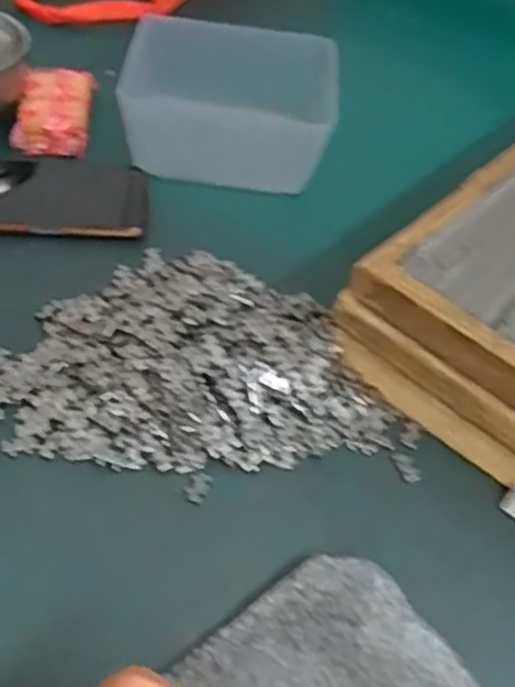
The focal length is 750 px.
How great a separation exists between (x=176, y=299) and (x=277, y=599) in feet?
0.621

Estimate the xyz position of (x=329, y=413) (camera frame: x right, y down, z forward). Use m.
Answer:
(0.041, 0.041, 0.436)

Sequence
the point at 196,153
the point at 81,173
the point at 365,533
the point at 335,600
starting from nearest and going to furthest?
1. the point at 335,600
2. the point at 365,533
3. the point at 196,153
4. the point at 81,173

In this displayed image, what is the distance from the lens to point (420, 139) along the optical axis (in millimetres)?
885

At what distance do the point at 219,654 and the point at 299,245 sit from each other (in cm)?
62.3

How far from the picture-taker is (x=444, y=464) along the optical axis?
0.433m

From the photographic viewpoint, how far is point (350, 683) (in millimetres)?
336

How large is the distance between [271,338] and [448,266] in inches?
4.15

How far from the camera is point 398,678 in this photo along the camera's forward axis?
1.114 ft

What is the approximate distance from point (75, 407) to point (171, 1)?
0.461 m

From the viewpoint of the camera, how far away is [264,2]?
803 mm

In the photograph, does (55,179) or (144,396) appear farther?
(55,179)

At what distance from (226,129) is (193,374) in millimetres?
224

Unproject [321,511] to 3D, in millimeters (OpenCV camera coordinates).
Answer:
(34, 90, 401)

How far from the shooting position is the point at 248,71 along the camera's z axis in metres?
0.627

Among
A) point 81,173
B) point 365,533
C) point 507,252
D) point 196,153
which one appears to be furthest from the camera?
point 81,173

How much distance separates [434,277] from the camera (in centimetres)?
42.3

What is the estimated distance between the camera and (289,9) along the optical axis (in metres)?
0.825

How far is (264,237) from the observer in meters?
0.906

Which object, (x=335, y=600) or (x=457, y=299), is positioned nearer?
(x=335, y=600)

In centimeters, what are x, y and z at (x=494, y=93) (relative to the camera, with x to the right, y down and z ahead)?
(25.5, -26.7, 86.0)

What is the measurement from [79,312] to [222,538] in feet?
0.568
